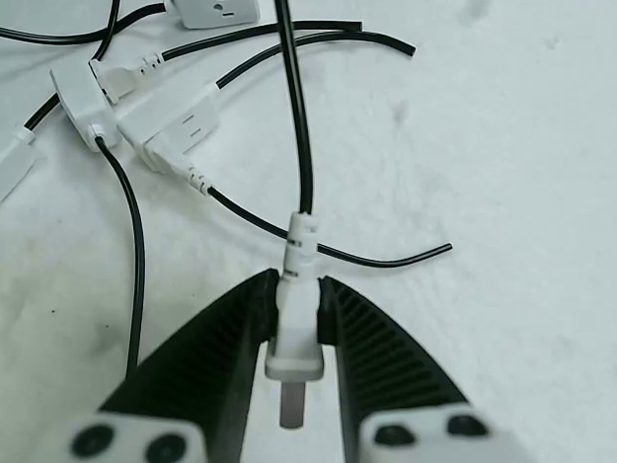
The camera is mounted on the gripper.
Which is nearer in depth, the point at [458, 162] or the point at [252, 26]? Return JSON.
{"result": "point at [458, 162]"}
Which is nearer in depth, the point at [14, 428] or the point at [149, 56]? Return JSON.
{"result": "point at [14, 428]"}
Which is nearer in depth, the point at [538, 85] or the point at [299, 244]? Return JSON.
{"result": "point at [299, 244]"}
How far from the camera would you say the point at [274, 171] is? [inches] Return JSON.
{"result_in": 9.5}
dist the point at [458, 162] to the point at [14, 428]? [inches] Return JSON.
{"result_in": 9.8}
